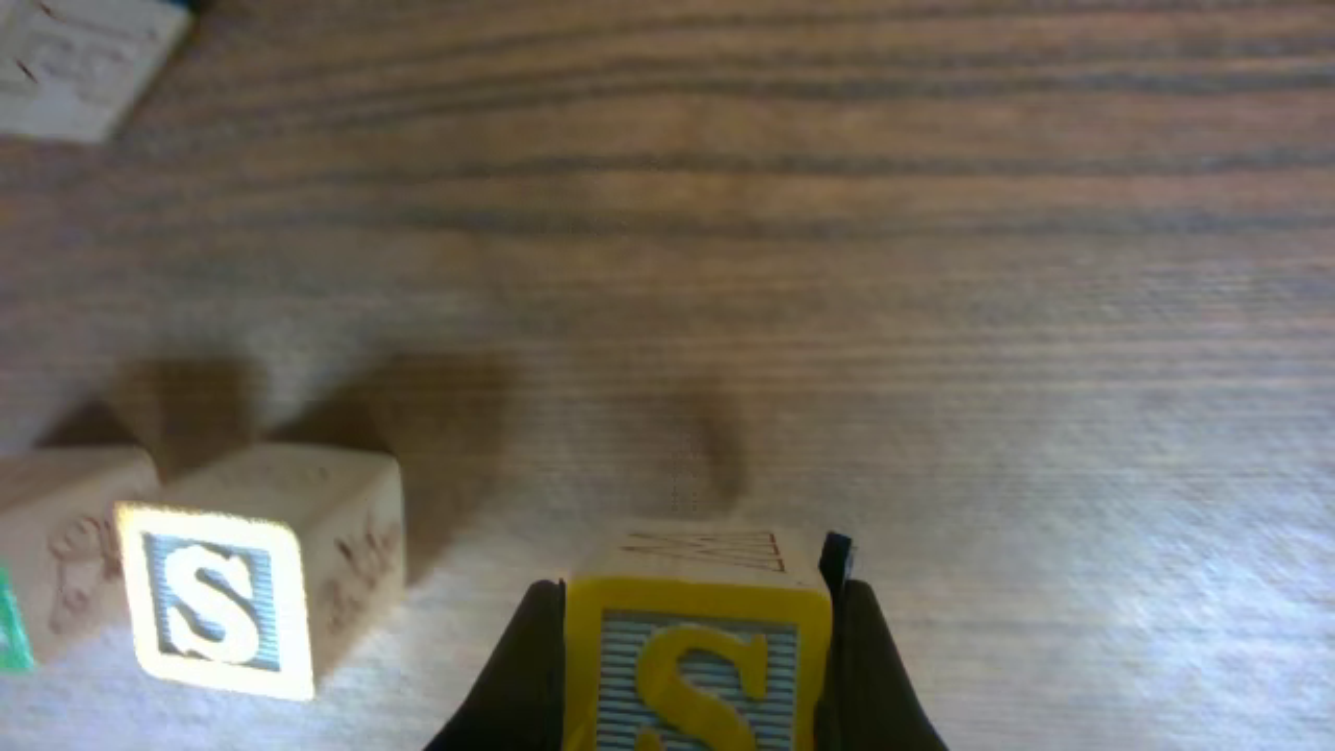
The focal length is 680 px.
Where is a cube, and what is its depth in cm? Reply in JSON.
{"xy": [261, 549], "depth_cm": 10.2}
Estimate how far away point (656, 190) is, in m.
0.112
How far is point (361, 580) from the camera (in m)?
0.119
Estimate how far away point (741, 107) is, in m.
0.108
